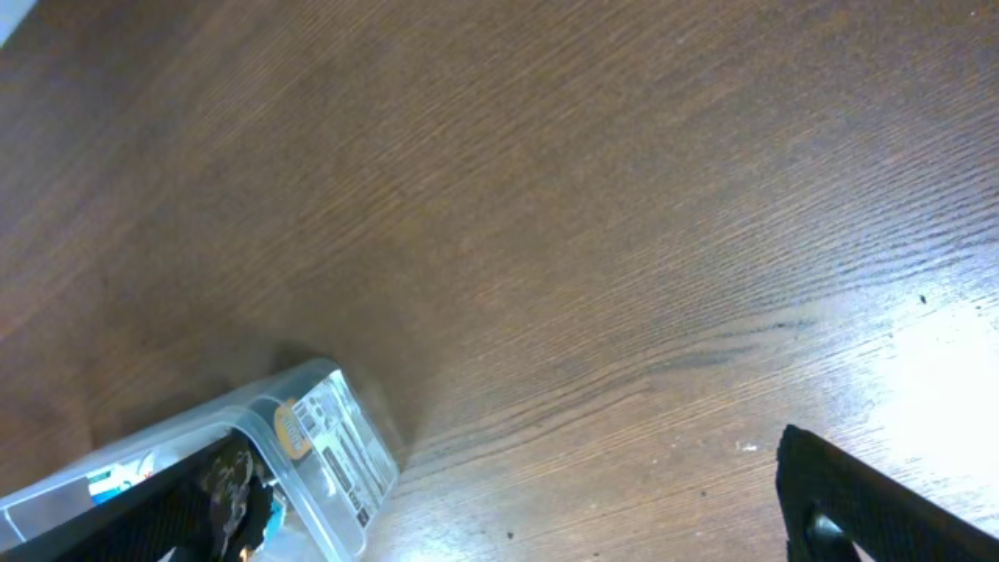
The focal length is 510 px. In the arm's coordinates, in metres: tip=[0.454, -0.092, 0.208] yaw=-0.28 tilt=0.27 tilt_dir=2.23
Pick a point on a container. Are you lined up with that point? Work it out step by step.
Container: at (297, 411)
Going straight down, the gripper lands at: (578, 244)
Gap right in the image ≈ -0.151 m
Gap up in the image ≈ -0.092 m
Image right, in the arm's axes = (cos(yaw), sin(yaw)) = (cos(-0.28), sin(-0.28)) = (0.961, -0.276)
Image up, in the arm's axes = (-sin(yaw), cos(yaw)) = (0.276, 0.961)
Move = gap right * image right + gap up * image up = -0.151 * (0.961, -0.276) + (-0.092) * (0.276, 0.961) = (-0.171, -0.047) m
New position = tip + move = (0.454, -0.092) + (-0.171, -0.047) = (0.283, -0.139) m
Distance to move = sqrt((-0.171)^2 + (-0.047)^2) = 0.177 m
Lined up (within 0.02 m)? 0.177 >= 0.02, so no
